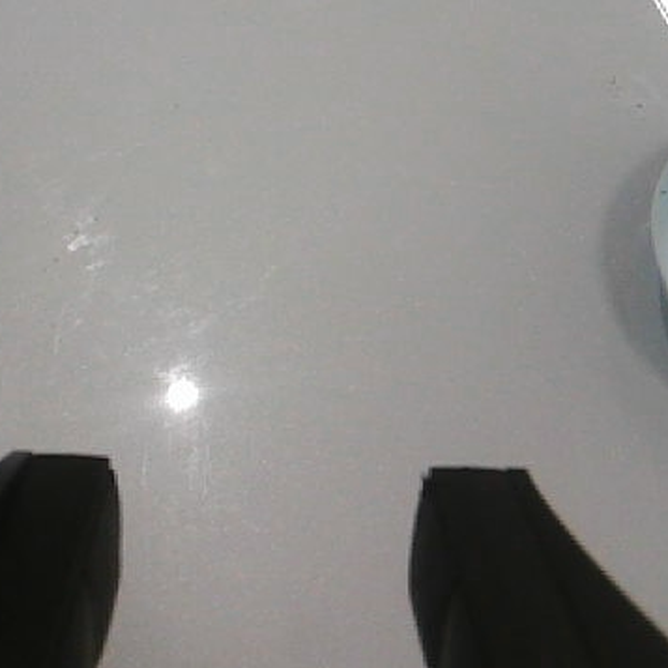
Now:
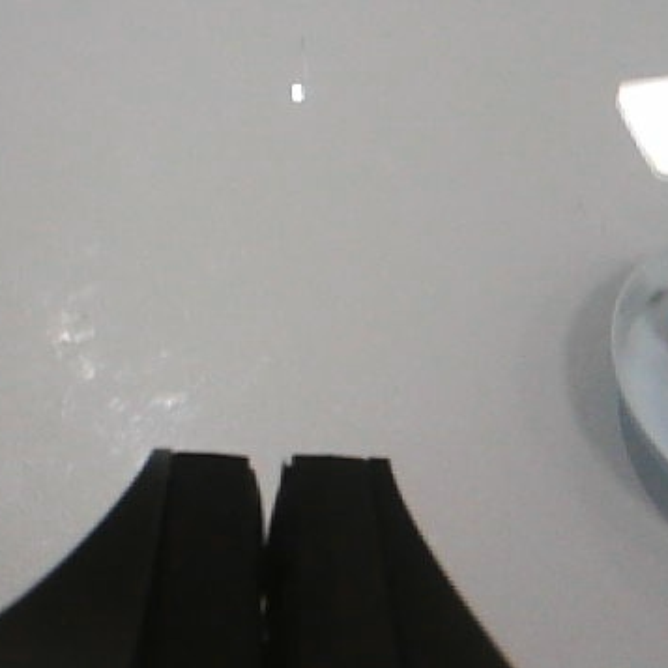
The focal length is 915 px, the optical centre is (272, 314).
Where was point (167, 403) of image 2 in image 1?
[169, 319]
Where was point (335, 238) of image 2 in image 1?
[343, 133]
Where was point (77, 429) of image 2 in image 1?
[77, 351]
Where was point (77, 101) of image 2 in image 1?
[55, 1]
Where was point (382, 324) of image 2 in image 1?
[399, 223]
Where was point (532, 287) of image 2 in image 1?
[559, 174]
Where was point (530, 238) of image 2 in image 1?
[555, 122]
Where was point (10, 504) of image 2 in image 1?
[10, 434]
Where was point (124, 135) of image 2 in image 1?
[108, 35]
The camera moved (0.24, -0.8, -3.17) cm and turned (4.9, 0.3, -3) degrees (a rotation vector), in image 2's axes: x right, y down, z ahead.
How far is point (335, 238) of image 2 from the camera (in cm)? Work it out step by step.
Same point in image 1: (343, 133)
Lens distortion: small
With the camera's turn undone = (343, 133) rotated by (-4.9, -0.3, 3) degrees = (345, 217)
Parallax in y = 217 - 238 = -21 px
Pixels from centre = 217 - 314 = -97 px
Depth = (focal length * move down - pixels from centre * move ahead) / parallax = (915 * (-0.8) - (-97) * (-3.17)) / (-21) = (-732 - 307.49) / (-21) = -1039.49 / (-21) = 49.5 cm
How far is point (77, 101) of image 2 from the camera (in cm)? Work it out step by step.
Same point in image 1: (55, 1)
Lens distortion: small
With the camera's turn undone = (55, 1) rotated by (-4.9, -0.3, 3) degrees = (70, 75)
Parallax in y = 75 - 101 = -26 px
Pixels from centre = 75 - 314 = -239 px
Depth = (focal length * move down - pixels from centre * move ahead) / parallax = (915 * (-0.8) - (-239) * (-3.17)) / (-26) = (-732 - 757.63) / (-26) = -1489.63 / (-26) = 57.3 cm
